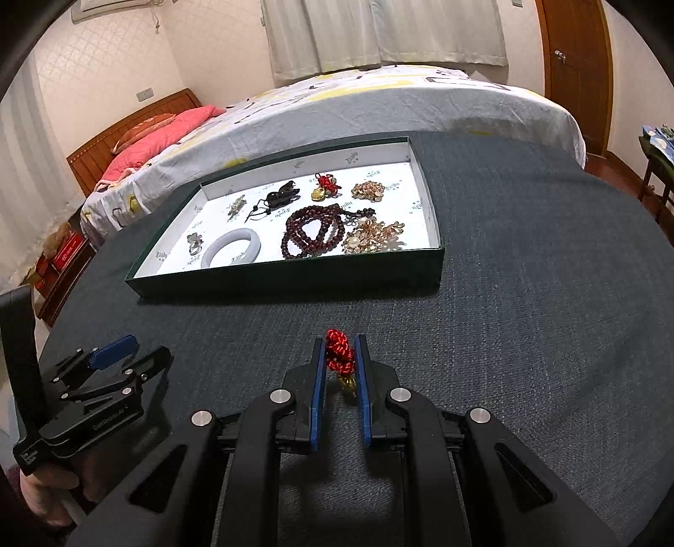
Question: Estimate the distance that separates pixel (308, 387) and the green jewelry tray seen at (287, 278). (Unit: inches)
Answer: ~4.2 in

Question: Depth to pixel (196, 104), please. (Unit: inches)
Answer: Looks like 63.2 in.

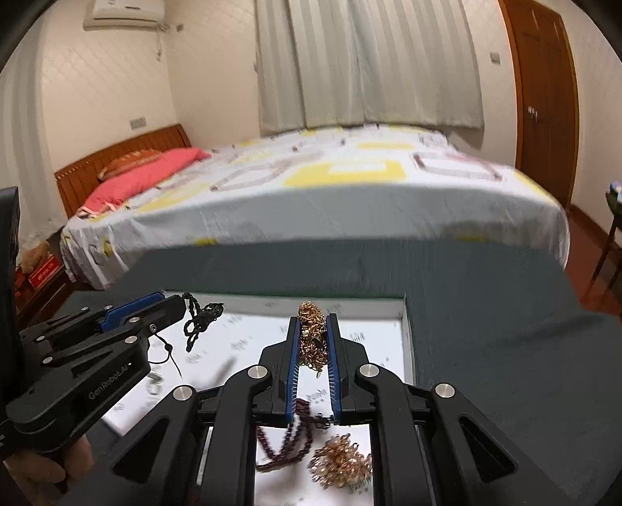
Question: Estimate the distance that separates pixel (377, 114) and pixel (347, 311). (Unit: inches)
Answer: ~64.6 in

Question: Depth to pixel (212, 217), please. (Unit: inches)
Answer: Looks like 20.9 in.

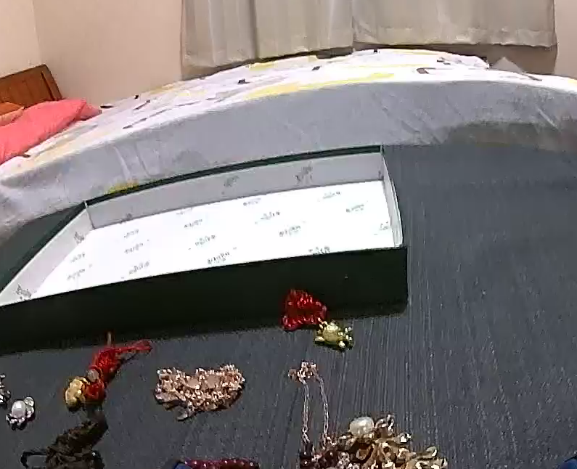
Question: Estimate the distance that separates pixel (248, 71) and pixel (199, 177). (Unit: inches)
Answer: ~52.0 in

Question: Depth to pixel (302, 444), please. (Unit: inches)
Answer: Looks like 6.4 in.

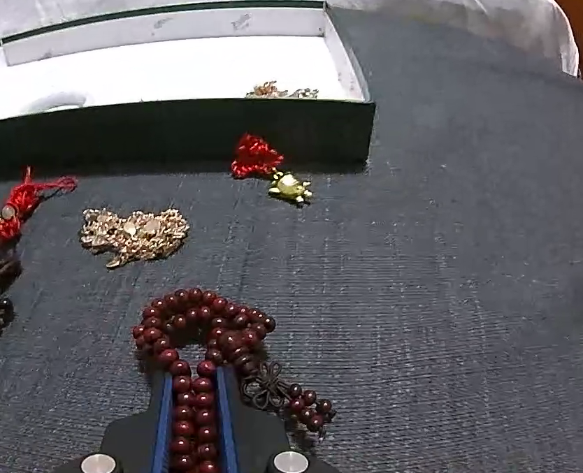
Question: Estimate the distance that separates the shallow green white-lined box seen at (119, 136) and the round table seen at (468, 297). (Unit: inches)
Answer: ~7.0 in

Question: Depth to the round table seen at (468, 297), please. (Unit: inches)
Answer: Looks like 6.2 in.

